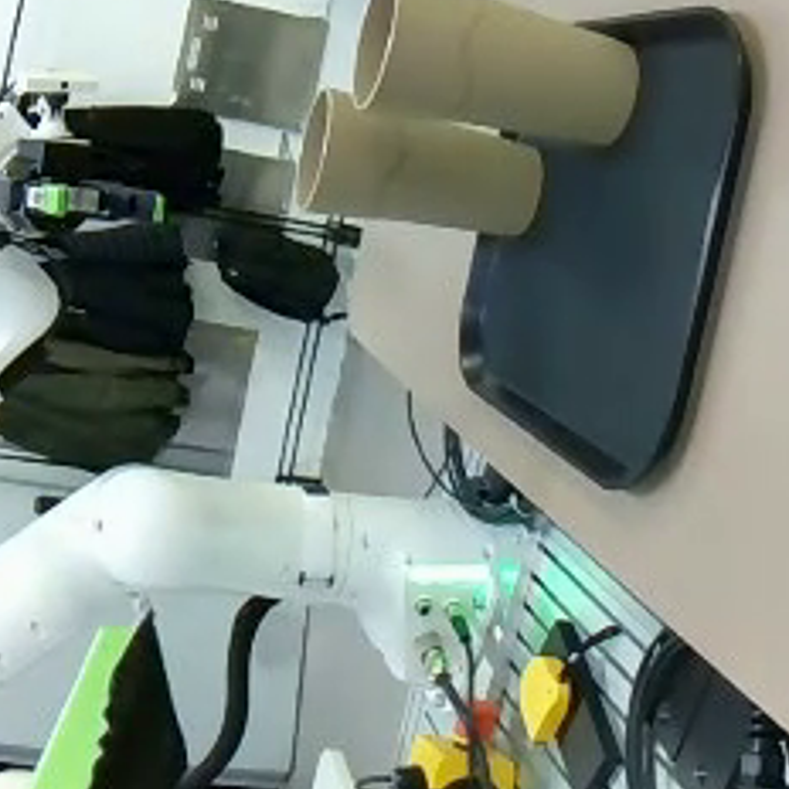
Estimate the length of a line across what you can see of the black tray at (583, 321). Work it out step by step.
True span ~ 26.5 cm
Edges: (551, 448), (659, 16)
Span in the image = sqrt((659 - 551)**2 + (448 - 16)**2) = 445 px
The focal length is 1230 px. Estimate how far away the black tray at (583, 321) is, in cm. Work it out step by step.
Depth = focal length * true span / span in the image = 1230 * 26.5 / 445 = 73.2 cm
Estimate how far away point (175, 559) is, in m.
1.019
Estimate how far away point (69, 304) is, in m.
4.075
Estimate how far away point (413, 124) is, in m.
0.805
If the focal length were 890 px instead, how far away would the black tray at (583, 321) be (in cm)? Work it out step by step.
Depth = focal length * true span / span in the image = 890 * 26.5 / 445 = 53.0 cm
